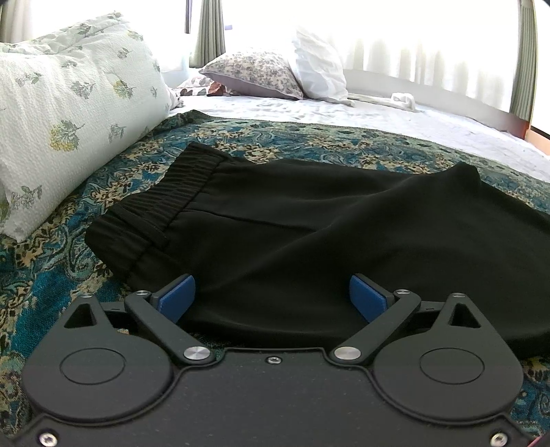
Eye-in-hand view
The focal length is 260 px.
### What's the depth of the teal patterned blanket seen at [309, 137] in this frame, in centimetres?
42.9 centimetres.

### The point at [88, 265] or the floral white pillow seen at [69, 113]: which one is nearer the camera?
The point at [88, 265].

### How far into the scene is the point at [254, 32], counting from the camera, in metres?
1.328 metres.

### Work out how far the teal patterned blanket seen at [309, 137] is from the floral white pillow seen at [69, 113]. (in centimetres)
37.4 centimetres.

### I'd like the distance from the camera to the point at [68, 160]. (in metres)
0.217 metres.

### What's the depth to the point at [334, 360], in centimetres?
5.8 centimetres.

